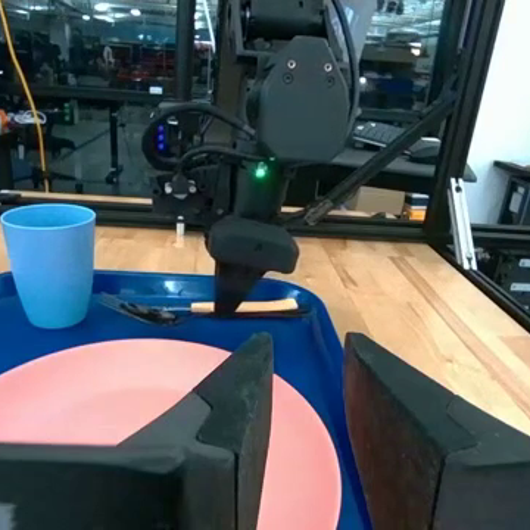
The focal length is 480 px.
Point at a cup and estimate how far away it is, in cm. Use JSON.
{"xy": [53, 236], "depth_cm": 40.6}
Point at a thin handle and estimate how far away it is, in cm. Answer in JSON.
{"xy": [284, 304], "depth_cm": 51.0}
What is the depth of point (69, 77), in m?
3.399
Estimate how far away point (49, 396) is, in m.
0.344
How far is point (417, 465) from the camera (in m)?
0.065
